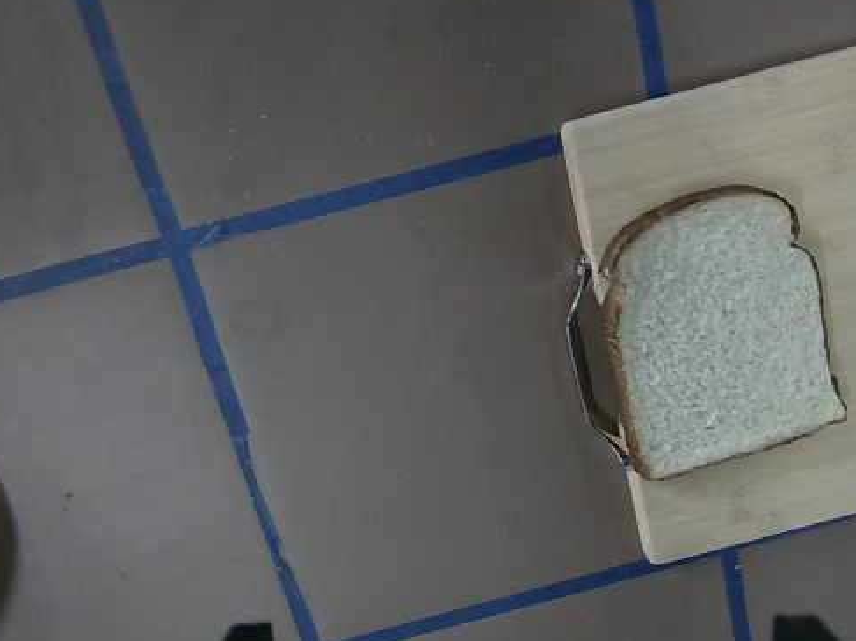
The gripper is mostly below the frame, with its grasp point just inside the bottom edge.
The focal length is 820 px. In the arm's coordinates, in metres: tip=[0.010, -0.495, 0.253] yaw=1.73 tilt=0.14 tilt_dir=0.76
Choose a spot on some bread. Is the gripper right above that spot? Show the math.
Bread: pixel (712, 316)
Spot straight below the gripper: (440, 346)
Gap right in the image ≈ 0.128 m
Gap up in the image ≈ 0.015 m
Image right, in the arm's axes = (cos(yaw), sin(yaw)) = (cos(1.73), sin(1.73)) = (-0.159, 0.987)
Image up, in the arm's axes = (-sin(yaw), cos(yaw)) = (-0.987, -0.159)
Move = gap right · image right + gap up · image up = 0.128 · (-0.159, 0.987) + 0.015 · (-0.987, -0.159) = (-0.035, 0.124) m
New position = tip + move = (0.010, -0.495) + (-0.035, 0.124) = (-0.025, -0.371) m
Length of the move = √((-0.035)² + 0.124²) = 0.129 m
Lined up (within 0.02 m)? 0.129 ≥ 0.02, so no
